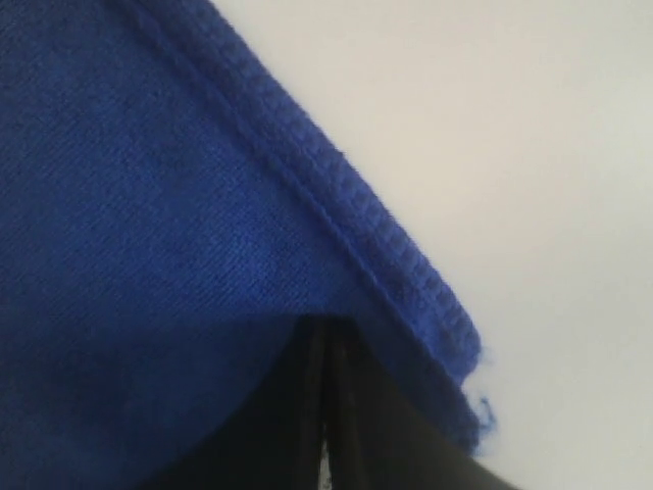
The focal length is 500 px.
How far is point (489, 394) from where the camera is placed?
4.76 inches

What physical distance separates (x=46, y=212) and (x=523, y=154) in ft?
0.352

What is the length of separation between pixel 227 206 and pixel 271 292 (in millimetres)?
23

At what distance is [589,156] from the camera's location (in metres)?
0.112

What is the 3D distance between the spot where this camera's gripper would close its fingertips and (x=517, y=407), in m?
0.048

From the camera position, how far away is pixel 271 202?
0.390 feet

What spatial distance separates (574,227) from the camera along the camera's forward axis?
0.114 m

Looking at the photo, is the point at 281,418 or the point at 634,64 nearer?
the point at 281,418

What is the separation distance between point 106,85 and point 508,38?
8.9 centimetres

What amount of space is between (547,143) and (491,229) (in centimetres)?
2.2

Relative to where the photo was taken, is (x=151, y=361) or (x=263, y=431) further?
(x=151, y=361)

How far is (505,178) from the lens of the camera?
113 millimetres

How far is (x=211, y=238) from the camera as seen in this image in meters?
0.118

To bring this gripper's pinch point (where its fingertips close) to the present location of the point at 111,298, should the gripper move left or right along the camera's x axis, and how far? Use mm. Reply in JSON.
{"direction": "left", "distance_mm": 49}

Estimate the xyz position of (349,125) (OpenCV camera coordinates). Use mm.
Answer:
(5, -22, 111)

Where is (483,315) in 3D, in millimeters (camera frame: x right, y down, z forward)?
(37, 21, 118)

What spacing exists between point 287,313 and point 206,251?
0.024 m

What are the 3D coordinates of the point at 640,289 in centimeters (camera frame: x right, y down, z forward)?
(7.2, 1.4, 11.7)

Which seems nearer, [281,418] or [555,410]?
[281,418]

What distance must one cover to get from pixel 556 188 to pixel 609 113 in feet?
0.063

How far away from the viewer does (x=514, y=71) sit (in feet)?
0.358

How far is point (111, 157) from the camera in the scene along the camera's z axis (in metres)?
0.115

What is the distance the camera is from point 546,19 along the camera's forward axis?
0.352 ft

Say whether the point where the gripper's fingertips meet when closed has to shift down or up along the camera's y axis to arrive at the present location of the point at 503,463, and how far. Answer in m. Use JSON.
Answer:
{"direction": "down", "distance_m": 0.026}

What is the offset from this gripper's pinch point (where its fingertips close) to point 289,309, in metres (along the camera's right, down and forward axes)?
(-0.008, -0.012, 0.002)
